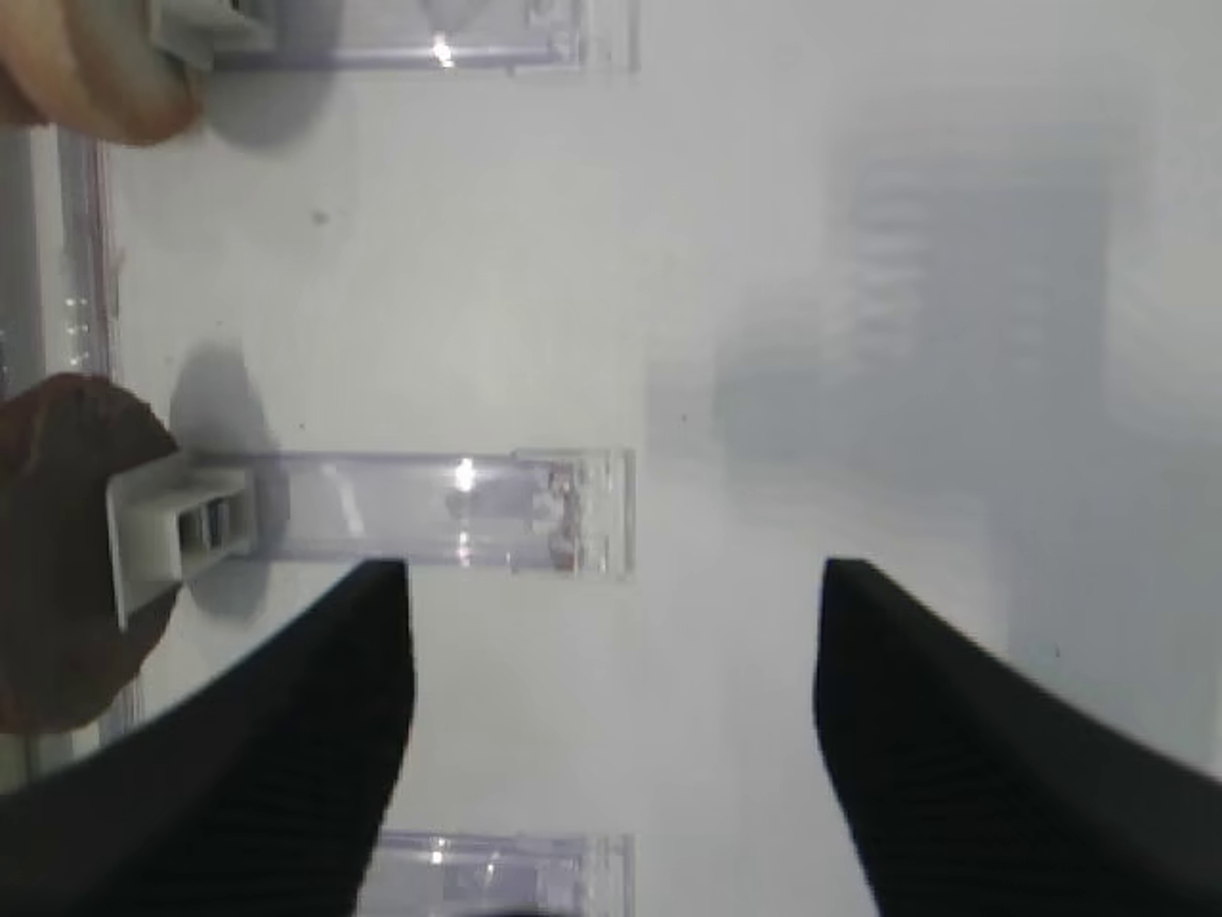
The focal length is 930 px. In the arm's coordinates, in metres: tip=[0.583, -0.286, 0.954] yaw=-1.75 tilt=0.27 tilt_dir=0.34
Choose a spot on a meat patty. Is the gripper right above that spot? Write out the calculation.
Meat patty: pixel (67, 553)
Spot straight below the gripper: (683, 434)
Offset right in the image: about -0.155 m
Offset up in the image: about -0.026 m
Image right, in the arm's axes = (cos(yaw), sin(yaw)) = (cos(-1.75), sin(-1.75)) = (-0.178, -0.984)
Image up, in the arm's axes = (-sin(yaw), cos(yaw)) = (0.984, -0.178)
Move = offset right * image right + offset up * image up = -0.155 * (-0.178, -0.984) + (-0.026) * (0.984, -0.178) = (0.002, 0.157) m
New position = tip + move = (0.583, -0.286) + (0.002, 0.157) = (0.585, -0.129) m
Length of the move = sqrt(0.002^2 + 0.157^2) = 0.157 m
Lined up (within 0.02 m)? 0.157 >= 0.02, so no
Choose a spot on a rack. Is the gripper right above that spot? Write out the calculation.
Rack: pixel (442, 512)
Spot straight below the gripper: (683, 434)
Offset right in the image: about -0.076 m
Offset up in the image: about -0.028 m
Image right, in the arm's axes = (cos(yaw), sin(yaw)) = (cos(-1.75), sin(-1.75)) = (-0.178, -0.984)
Image up, in the arm's axes = (-sin(yaw), cos(yaw)) = (0.984, -0.178)
Move = offset right * image right + offset up * image up = -0.076 * (-0.178, -0.984) + (-0.028) * (0.984, -0.178) = (-0.014, 0.080) m
New position = tip + move = (0.583, -0.286) + (-0.014, 0.080) = (0.569, -0.206) m
Length of the move = sqrt((-0.014)^2 + 0.080^2) = 0.081 m
Lined up (within 0.02 m)? 0.081 >= 0.02, so no
